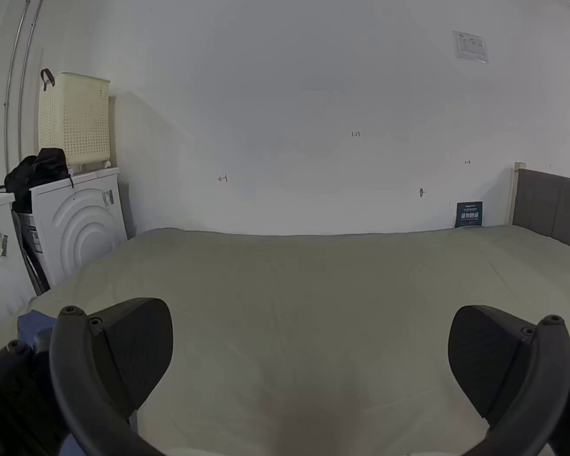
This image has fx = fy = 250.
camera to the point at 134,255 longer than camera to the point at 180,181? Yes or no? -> no
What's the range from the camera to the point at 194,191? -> 120.7cm
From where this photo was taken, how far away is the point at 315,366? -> 43.6cm
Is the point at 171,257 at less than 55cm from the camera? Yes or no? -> no
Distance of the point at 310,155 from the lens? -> 108.1cm
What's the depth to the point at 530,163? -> 92.1cm
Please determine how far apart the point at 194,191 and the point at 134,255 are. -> 44.9cm
